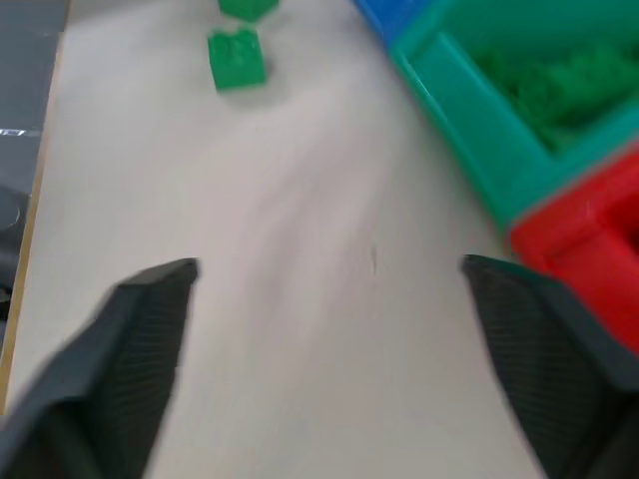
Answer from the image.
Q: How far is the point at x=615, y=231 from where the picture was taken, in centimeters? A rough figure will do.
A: 12
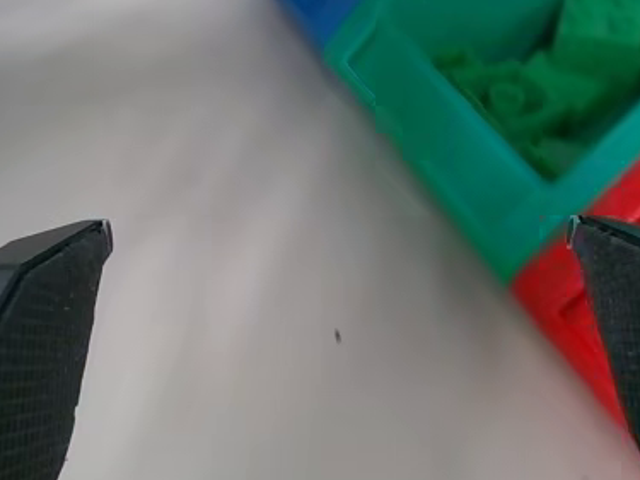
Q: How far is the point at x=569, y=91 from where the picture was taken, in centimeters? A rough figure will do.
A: 27
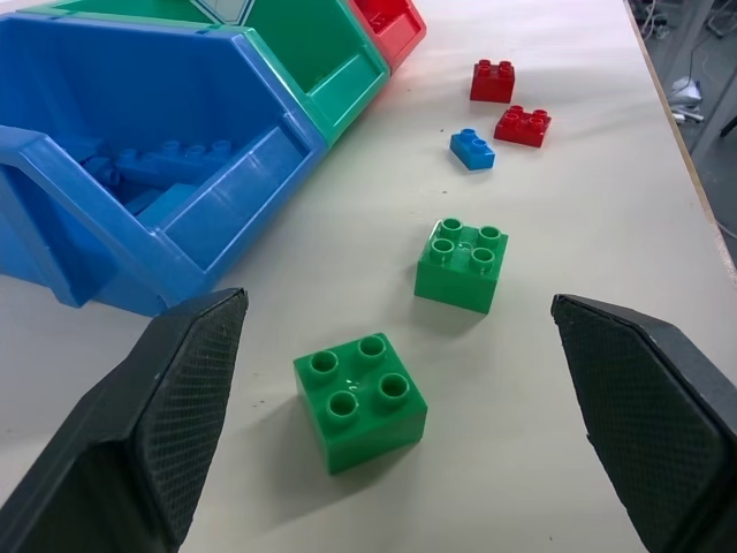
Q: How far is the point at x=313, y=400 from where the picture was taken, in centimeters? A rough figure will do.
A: 13
